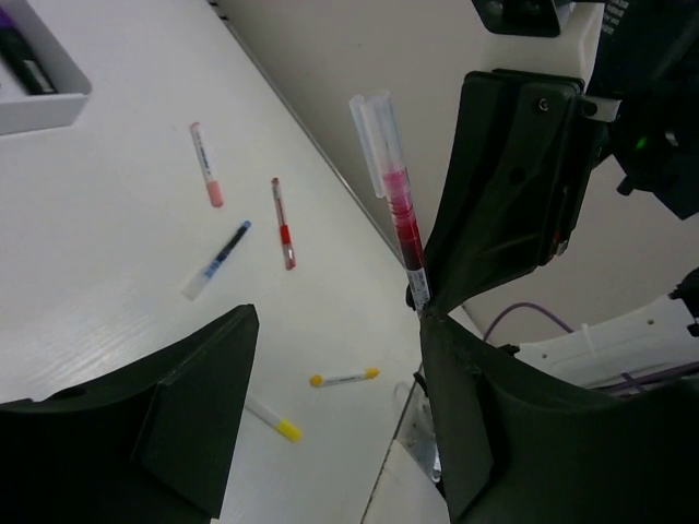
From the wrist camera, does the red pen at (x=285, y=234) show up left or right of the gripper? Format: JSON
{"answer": "left"}

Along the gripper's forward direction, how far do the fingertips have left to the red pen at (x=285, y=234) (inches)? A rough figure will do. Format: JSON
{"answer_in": 13}

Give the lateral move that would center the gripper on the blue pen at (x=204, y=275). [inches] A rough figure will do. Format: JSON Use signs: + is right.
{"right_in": -6}

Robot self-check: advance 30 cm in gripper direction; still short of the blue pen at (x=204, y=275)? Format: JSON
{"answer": false}

